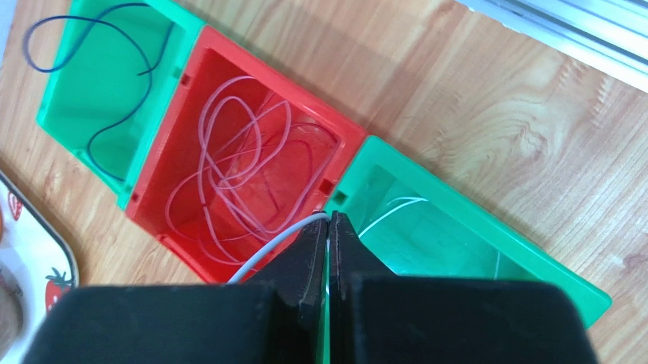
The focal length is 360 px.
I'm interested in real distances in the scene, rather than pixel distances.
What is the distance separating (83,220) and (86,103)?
15.7 cm

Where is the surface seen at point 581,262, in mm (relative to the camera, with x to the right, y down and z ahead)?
(151, 47, 207)

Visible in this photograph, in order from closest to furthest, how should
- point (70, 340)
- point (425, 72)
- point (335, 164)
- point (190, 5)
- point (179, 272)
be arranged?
point (70, 340) → point (335, 164) → point (425, 72) → point (190, 5) → point (179, 272)

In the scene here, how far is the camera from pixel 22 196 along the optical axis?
0.415m

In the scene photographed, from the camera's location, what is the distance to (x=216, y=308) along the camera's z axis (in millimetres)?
33

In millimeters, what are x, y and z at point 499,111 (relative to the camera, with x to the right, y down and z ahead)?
(108, -44, 220)

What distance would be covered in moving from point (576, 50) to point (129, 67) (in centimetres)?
33.2

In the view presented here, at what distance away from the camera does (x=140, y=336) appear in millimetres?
32

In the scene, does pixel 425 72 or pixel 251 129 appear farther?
pixel 251 129

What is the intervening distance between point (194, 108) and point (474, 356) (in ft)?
0.757

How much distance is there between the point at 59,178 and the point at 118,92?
0.167 meters

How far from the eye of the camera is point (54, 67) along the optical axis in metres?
0.270

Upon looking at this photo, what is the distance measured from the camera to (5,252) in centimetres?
46.0

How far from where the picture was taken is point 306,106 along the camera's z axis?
0.186 m

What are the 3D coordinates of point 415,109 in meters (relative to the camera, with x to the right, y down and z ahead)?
(0.061, -0.049, 0.241)

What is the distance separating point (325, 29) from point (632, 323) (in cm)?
26.6

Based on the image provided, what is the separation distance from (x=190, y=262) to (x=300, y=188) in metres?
0.103

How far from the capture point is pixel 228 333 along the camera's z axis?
0.104 feet

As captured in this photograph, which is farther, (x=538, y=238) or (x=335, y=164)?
(x=538, y=238)

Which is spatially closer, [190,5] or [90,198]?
[190,5]

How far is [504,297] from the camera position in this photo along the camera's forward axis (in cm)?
3.3

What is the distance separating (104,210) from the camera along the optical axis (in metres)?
0.380

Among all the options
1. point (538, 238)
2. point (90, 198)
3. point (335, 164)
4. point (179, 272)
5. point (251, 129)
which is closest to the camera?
point (335, 164)
